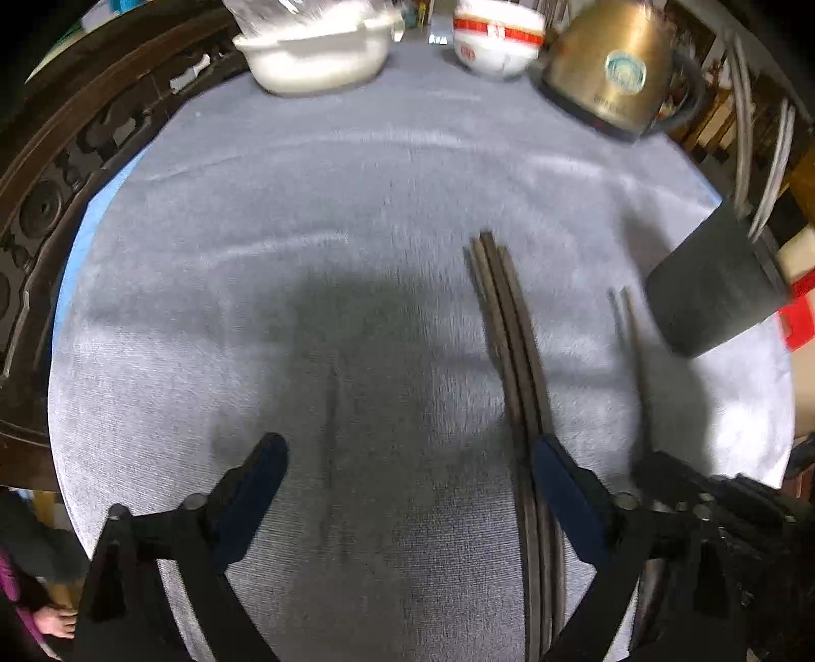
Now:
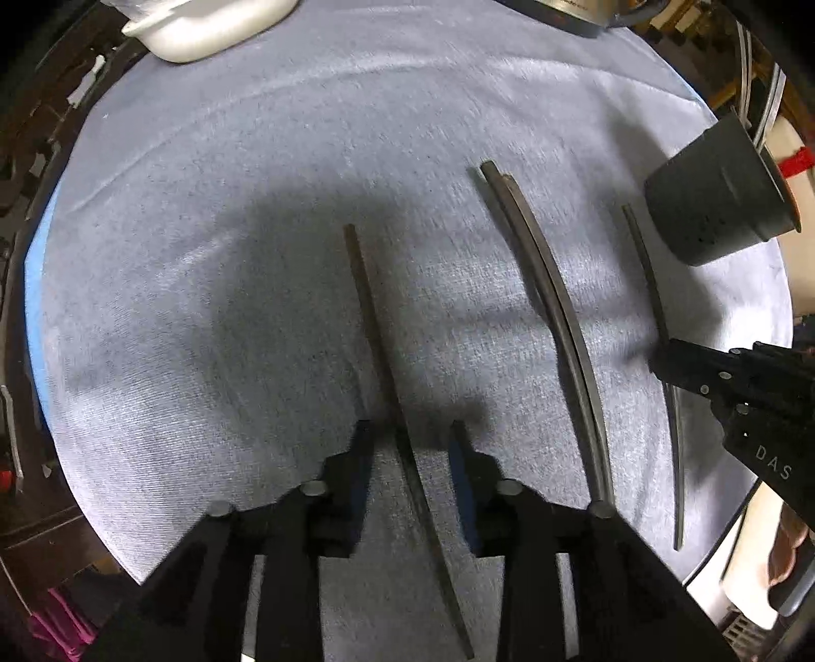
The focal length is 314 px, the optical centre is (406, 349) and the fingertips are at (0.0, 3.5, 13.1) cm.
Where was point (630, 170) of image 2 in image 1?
[635, 264]
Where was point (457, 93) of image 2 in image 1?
[488, 176]
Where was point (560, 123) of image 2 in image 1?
[574, 213]
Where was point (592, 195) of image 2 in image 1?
[591, 279]
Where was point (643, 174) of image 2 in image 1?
[647, 270]
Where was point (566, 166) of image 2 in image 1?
[571, 250]
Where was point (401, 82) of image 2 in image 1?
[444, 159]
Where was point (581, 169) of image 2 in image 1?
[585, 255]
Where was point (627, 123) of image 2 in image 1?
[640, 223]
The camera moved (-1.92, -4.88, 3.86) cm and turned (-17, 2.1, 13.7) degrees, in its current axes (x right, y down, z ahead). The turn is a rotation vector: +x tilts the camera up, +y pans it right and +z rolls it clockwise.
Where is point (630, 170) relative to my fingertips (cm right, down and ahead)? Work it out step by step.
In image 1: (635, 264)
Lens distortion: too large to triangulate
Depth ≈ 11.4 cm
Right of the camera ≈ 12.0 cm
Down from the camera ≈ -9.6 cm
From the fingertips = (right, down, depth) − fingertips = (12.0, -9.6, 11.4) − (0.0, 3.5, 13.1) = (12.0, -13.1, -1.7) cm
Between the fingers? no
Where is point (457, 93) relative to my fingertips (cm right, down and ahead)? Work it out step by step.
In image 1: (488, 176)
Lens distortion: too large to triangulate
Depth ≈ 11.2 cm
Right of the camera ≈ 2.5 cm
Down from the camera ≈ -12.3 cm
From the fingertips = (right, down, depth) − fingertips = (2.5, -12.3, 11.2) − (0.0, 3.5, 13.1) = (2.5, -15.8, -1.9) cm
Between the fingers? no
